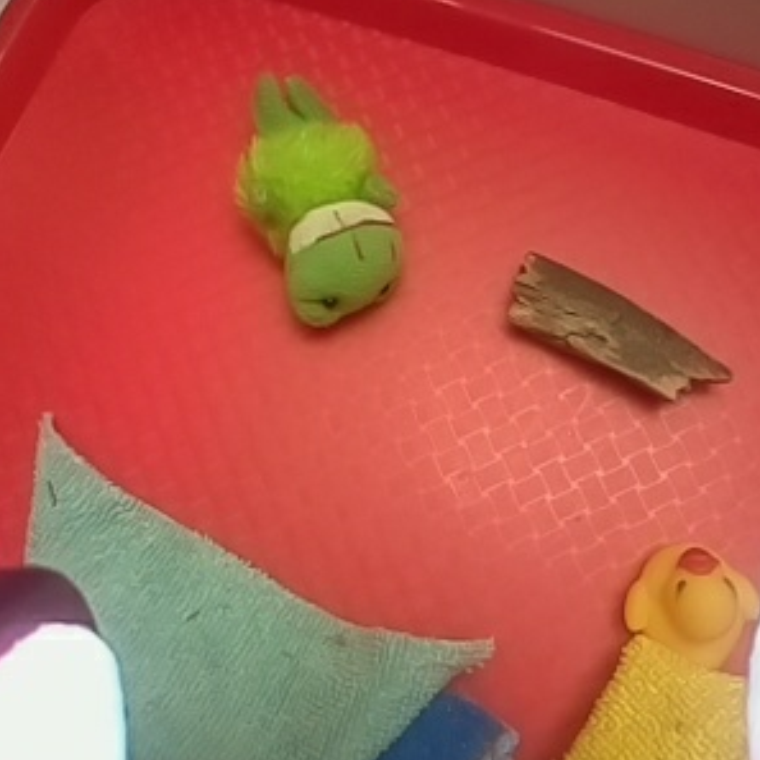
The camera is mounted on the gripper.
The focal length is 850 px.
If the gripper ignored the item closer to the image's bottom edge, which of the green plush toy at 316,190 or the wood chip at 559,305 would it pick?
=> the green plush toy
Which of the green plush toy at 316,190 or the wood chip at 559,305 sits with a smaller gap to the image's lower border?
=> the wood chip
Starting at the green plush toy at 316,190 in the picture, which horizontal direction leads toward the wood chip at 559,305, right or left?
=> right
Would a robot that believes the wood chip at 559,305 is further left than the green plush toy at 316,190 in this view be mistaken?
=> yes
